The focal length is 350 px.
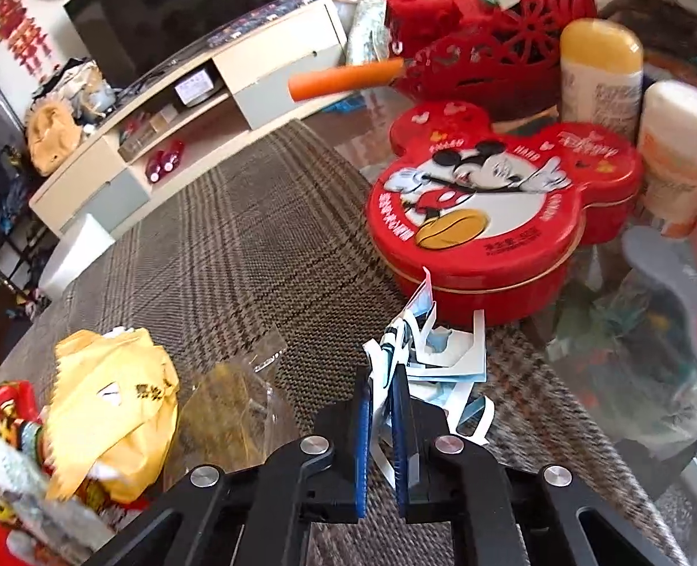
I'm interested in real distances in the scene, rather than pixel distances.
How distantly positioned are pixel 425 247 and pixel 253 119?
4.371 ft

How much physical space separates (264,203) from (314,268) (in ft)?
0.339

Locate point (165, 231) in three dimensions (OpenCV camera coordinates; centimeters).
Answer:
(-19.3, -5.4, 33.2)

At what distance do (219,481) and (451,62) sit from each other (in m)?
0.241

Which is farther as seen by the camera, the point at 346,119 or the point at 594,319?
the point at 346,119

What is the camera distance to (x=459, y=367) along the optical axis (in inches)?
4.86

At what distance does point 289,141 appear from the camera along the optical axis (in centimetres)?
34.6

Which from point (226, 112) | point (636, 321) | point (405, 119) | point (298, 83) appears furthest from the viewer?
point (226, 112)

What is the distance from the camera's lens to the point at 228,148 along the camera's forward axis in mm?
1295

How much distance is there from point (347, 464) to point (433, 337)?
7.4 centimetres

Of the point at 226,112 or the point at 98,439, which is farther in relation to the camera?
the point at 226,112

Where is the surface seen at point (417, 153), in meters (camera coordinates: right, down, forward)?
(0.038, -0.072, 0.184)

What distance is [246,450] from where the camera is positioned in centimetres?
15.7

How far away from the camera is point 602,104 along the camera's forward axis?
0.465 ft

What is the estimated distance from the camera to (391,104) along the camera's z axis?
121.7cm

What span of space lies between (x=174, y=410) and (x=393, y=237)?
128 mm

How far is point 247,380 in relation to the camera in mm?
184

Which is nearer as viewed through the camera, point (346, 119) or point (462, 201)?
point (462, 201)

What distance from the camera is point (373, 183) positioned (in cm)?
24.6

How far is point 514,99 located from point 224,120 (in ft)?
4.875

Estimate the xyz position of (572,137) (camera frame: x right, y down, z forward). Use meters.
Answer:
(0.120, -0.081, 0.151)

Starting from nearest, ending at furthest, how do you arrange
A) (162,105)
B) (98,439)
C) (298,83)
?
(98,439) < (298,83) < (162,105)

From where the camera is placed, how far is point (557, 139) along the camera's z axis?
155mm
